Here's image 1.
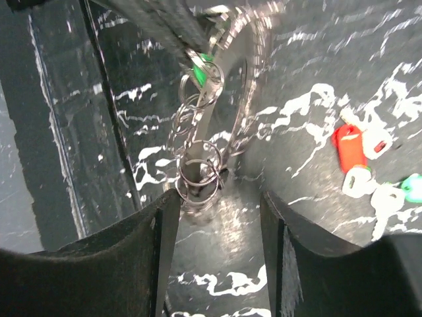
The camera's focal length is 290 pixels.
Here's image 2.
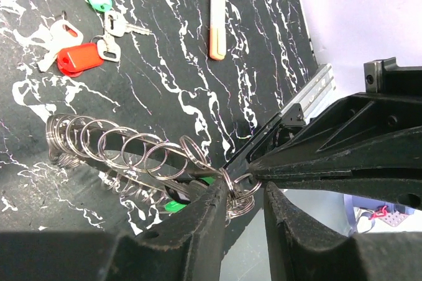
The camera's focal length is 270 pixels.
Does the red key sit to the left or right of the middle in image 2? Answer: Left
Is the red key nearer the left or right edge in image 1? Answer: Right
